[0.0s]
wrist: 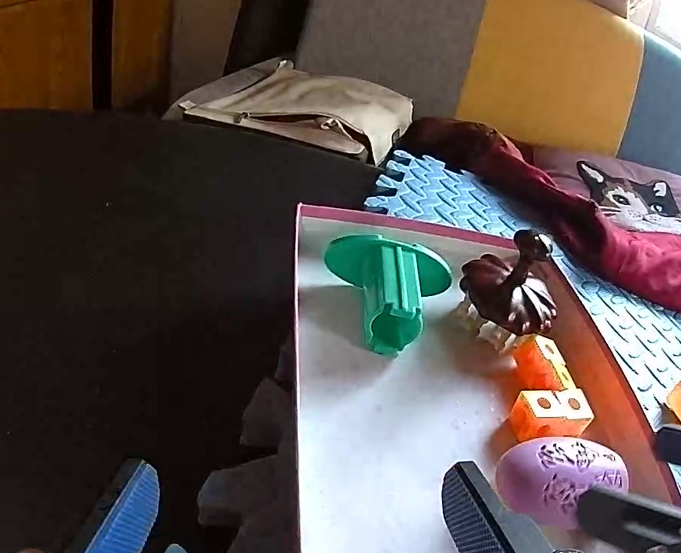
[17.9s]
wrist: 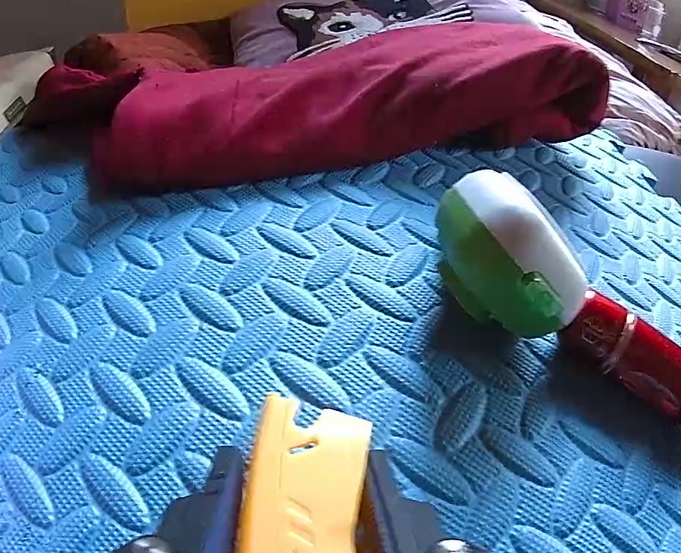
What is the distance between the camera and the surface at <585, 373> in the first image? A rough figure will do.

Around 26 centimetres

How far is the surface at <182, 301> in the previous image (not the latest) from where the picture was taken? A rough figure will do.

Around 27 centimetres

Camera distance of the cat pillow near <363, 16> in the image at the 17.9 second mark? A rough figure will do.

Around 57 centimetres

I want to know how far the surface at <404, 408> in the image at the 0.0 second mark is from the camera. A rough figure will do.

Around 21 centimetres

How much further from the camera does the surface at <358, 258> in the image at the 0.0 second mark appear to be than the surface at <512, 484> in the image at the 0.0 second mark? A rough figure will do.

Around 10 centimetres

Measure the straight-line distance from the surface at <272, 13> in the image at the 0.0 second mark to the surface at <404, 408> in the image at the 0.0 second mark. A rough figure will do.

Around 107 centimetres

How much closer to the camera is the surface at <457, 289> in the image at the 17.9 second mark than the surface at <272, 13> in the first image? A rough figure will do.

84 centimetres

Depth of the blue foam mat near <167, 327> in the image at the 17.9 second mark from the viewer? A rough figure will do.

Around 16 centimetres

